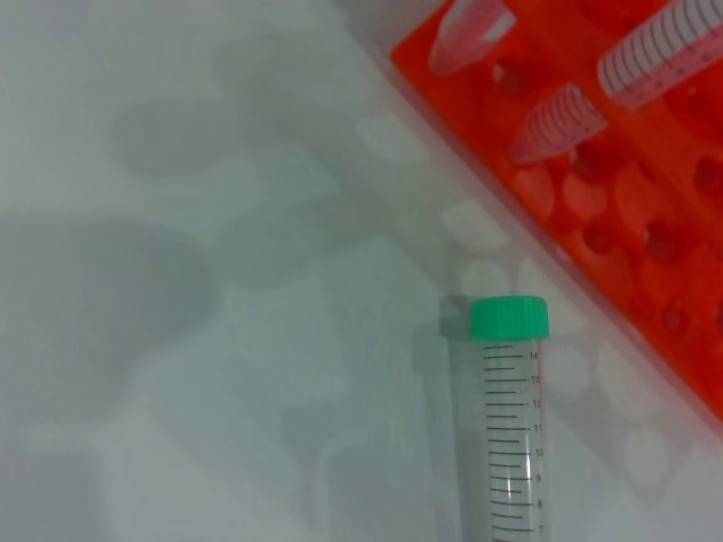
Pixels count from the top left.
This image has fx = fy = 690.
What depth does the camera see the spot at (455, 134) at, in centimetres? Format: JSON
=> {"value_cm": 21}
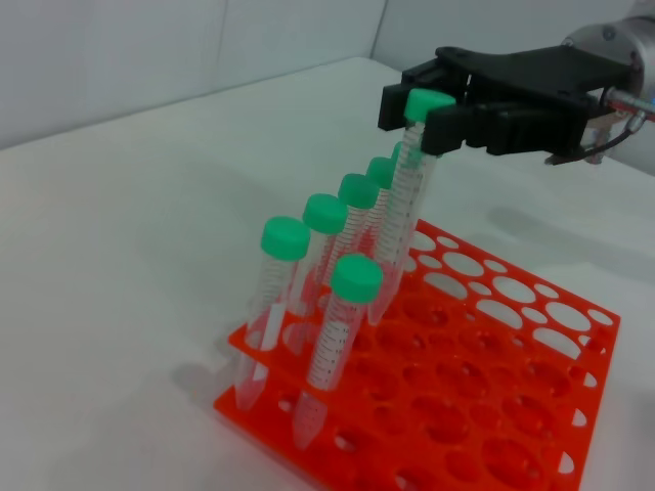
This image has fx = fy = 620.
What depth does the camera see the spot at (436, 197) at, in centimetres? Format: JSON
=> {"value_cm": 63}
